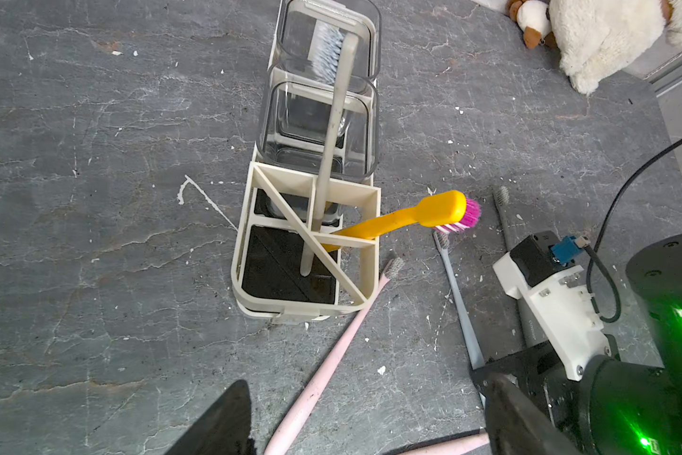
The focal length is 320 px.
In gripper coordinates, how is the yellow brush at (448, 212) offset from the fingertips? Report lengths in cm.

About 3.1 cm to the right, 3.2 cm up and 5.4 cm forward.

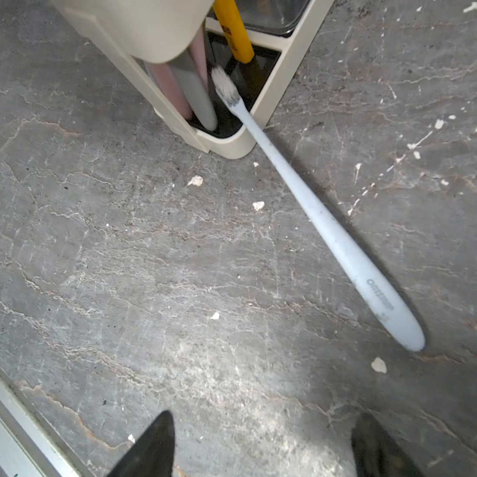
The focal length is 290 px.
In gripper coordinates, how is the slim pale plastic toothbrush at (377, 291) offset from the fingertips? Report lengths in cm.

About 5.6 cm to the right, 0.5 cm up and 6.8 cm forward.

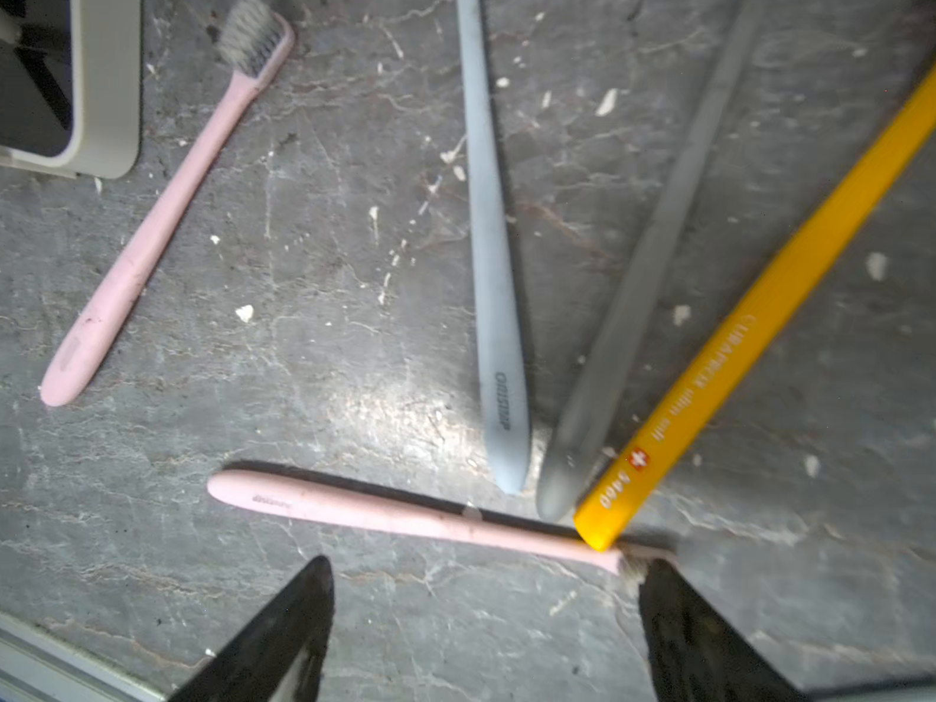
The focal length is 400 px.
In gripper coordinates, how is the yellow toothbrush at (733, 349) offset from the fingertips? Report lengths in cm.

About 6.6 cm to the right, 3.8 cm up and 3.7 cm forward.

